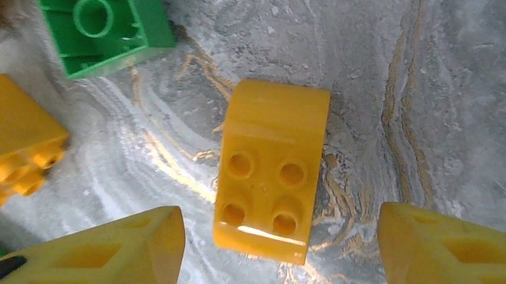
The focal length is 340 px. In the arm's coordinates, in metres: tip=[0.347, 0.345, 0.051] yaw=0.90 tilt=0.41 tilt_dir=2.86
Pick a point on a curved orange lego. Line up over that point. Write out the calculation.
Curved orange lego: pixel (270, 171)
Where the gripper would land: (287, 206)
Offset right in the picture ≈ -0.005 m
Offset up in the picture ≈ 0.011 m
Picture right, in the arm's axes = (cos(yaw), sin(yaw)) = (cos(0.90), sin(0.90)) = (0.622, 0.783)
Picture up, in the arm's axes = (-sin(yaw), cos(yaw)) = (-0.783, 0.622)
Move = offset right · picture right + offset up · picture up = -0.005 · (0.622, 0.783) + 0.011 · (-0.783, 0.622) = (-0.012, 0.003) m
Target = tip + move = (0.347, 0.345) + (-0.012, 0.003) = (0.335, 0.348) m
Distance to move = √((-0.012)² + 0.003²) = 0.012 m
Lined up already (within 0.02 m)? 0.012 < 0.02, so yes
